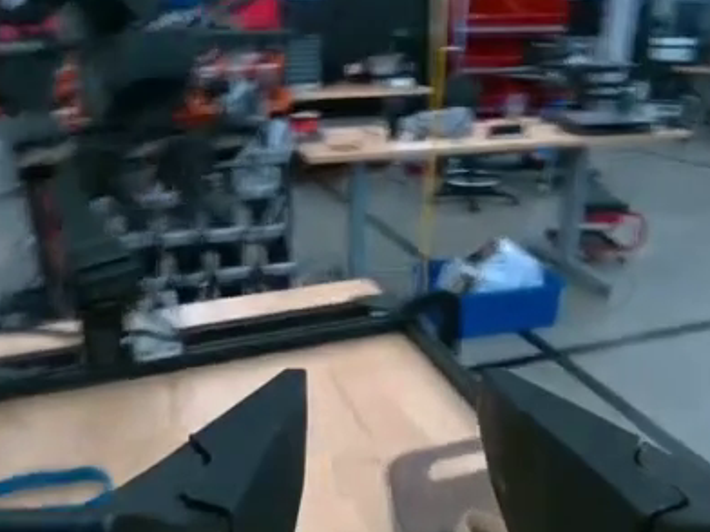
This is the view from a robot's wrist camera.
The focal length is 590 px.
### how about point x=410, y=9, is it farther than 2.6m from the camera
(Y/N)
Y.

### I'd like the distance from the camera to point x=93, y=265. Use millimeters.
Approximately 611mm.

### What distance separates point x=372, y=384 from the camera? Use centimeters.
Approximately 65.5cm.

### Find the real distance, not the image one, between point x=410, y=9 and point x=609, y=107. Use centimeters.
Approximately 255.9cm.

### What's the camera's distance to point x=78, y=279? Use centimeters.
Approximately 60.0cm.

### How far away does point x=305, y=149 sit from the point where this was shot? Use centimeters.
Approximately 246.2cm.

